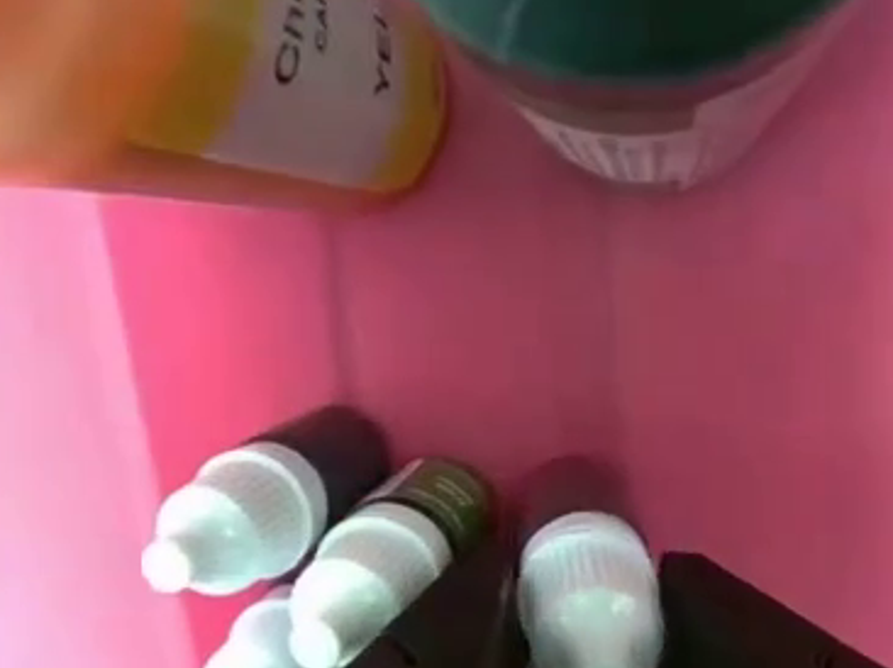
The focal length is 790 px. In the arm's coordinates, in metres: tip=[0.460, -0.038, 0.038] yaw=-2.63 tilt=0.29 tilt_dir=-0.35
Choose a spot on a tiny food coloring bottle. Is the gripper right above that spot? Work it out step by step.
Tiny food coloring bottle: at (581, 579)
Where the gripper would land: (592, 576)
Gap right in the picture ≈ 0.002 m
Gap up in the picture ≈ 0.007 m
Picture right, in the arm's axes = (cos(yaw), sin(yaw)) = (cos(-2.63), sin(-2.63)) = (-0.872, -0.490)
Picture up, in the arm's axes = (-sin(yaw), cos(yaw)) = (0.490, -0.872)
Move = gap right · picture right + gap up · picture up = 0.002 · (-0.872, -0.490) + 0.007 · (0.490, -0.872) = (0.002, -0.007) m
Target = tip + move = (0.460, -0.038) + (0.002, -0.007) = (0.462, -0.045) m
Distance to move = √(0.002² + (-0.007)²) = 0.007 m
Lined up (within 0.02 m)? 0.007 < 0.02, so yes
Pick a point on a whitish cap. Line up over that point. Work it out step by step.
Whitish cap: at (586, 632)
Where the gripper would land: (592, 576)
Gap right in the picture ≈ 0.002 m
Gap up in the picture ≈ 0.002 m
Picture right, in the arm's axes = (cos(yaw), sin(yaw)) = (cos(-2.63), sin(-2.63)) = (-0.872, -0.490)
Picture up, in the arm's axes = (-sin(yaw), cos(yaw)) = (0.490, -0.872)
Move = gap right · picture right + gap up · picture up = 0.002 · (-0.872, -0.490) + 0.002 · (0.490, -0.872) = (-0.001, -0.003) m
Target = tip + move = (0.460, -0.038) + (-0.001, -0.003) = (0.459, -0.041) m
Distance to move = √((-0.001)² + (-0.003)²) = 0.003 m
Lined up before the move (within 0.02 m)? 0.003 < 0.02, so yes
